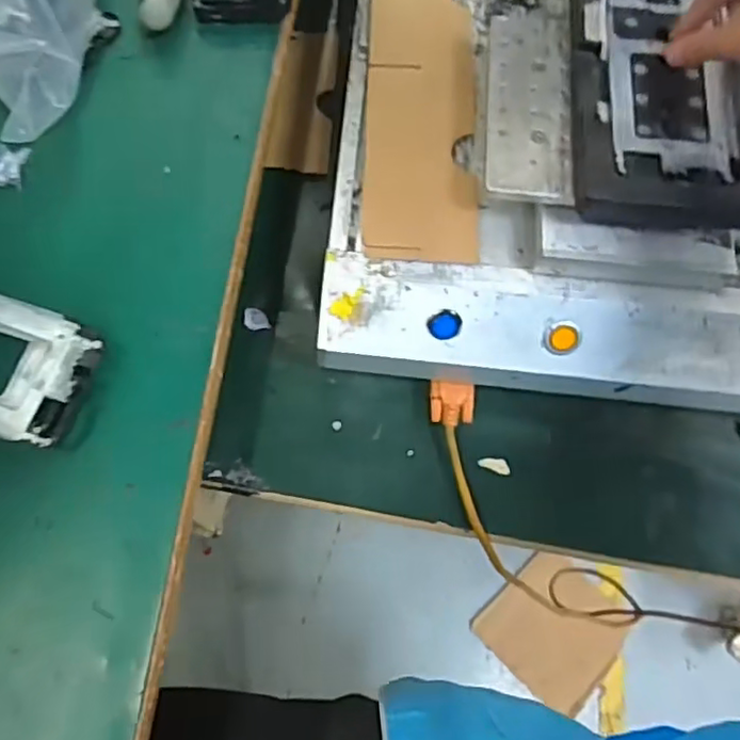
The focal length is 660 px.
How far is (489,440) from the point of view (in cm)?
53.9

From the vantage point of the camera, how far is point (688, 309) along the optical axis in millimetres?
465

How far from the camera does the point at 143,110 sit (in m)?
0.463

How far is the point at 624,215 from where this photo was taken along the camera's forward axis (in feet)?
1.394

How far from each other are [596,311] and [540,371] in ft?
0.178

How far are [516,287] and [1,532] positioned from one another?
35.5 cm

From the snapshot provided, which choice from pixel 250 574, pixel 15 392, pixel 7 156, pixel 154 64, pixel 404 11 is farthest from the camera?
pixel 250 574

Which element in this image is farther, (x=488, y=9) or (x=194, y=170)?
(x=488, y=9)

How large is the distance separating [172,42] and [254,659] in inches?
35.48

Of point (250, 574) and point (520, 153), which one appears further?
point (250, 574)

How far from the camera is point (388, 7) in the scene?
1.744 ft

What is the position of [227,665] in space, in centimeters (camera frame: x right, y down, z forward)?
(-22.7, 46.4, 102.8)

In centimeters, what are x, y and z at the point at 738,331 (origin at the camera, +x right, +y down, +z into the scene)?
(23.8, -2.6, 46.7)

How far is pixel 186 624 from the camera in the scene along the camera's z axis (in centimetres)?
102.3

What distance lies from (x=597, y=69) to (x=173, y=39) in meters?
0.307

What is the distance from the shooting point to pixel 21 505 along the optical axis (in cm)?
35.6

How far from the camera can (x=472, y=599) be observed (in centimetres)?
108.1

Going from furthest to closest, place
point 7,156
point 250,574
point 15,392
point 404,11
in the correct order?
point 250,574, point 404,11, point 7,156, point 15,392

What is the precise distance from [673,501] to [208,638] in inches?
29.94

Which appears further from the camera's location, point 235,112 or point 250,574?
point 250,574

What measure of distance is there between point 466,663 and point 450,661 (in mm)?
24

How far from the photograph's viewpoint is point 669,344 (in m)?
0.475

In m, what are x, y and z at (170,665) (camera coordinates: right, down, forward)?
(-0.312, 0.456, 0.999)
